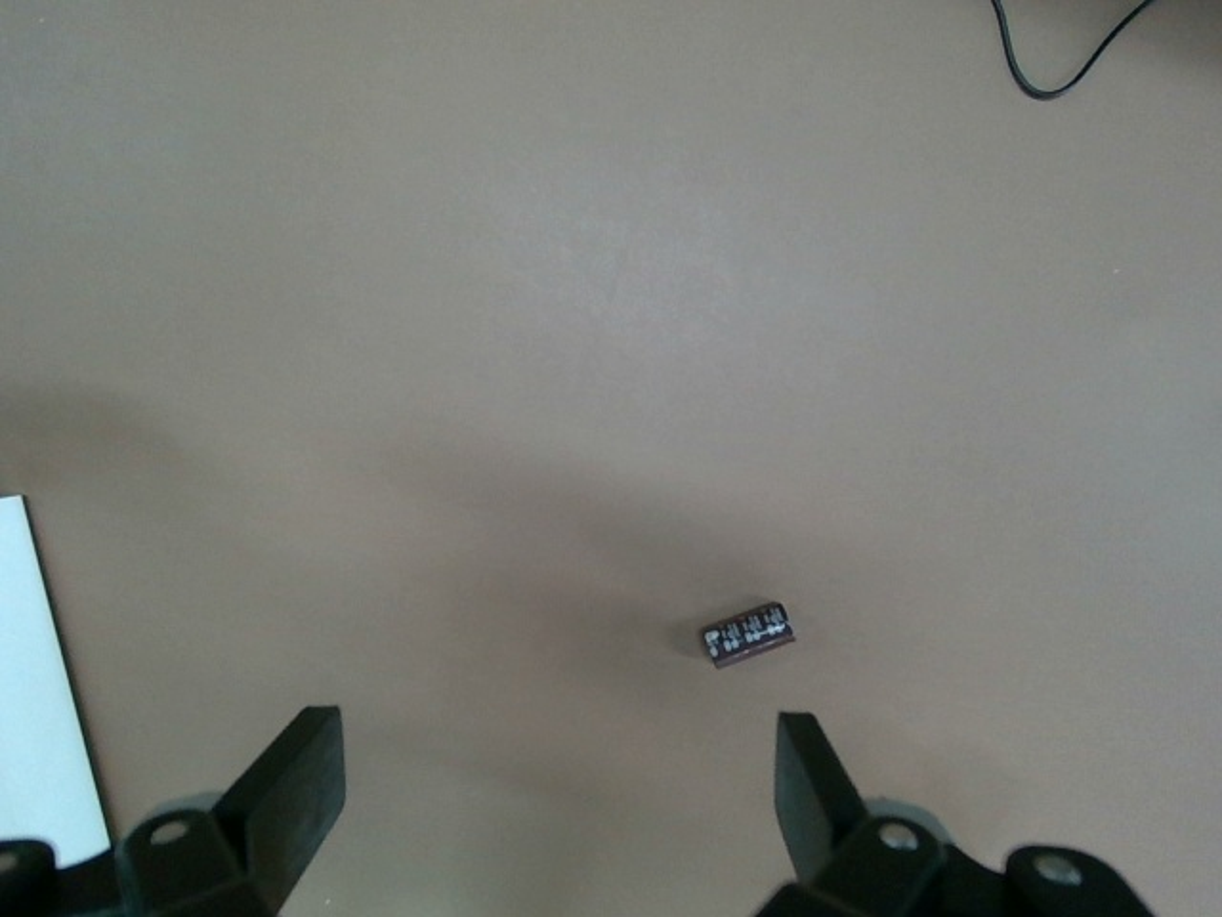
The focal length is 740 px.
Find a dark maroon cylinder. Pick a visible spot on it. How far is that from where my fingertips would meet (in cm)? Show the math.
Where the fingertips would meet: at (566, 730), depth ≈ 16.4 cm
Dark maroon cylinder: at (751, 631), depth ≈ 52.6 cm
Ahead = object depth − fingertip depth = 52.6 − 16.4 = 36.2 cm
Right of the fingertips ≈ 10.7 cm
Down from the fingertips ≈ 6.1 cm
Distance = √(ahead² + right² + down²) = √(36.2² + 10.7² + 6.1²) = 38.2 cm
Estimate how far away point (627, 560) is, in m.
0.547
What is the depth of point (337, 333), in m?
0.529
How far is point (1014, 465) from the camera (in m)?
0.531
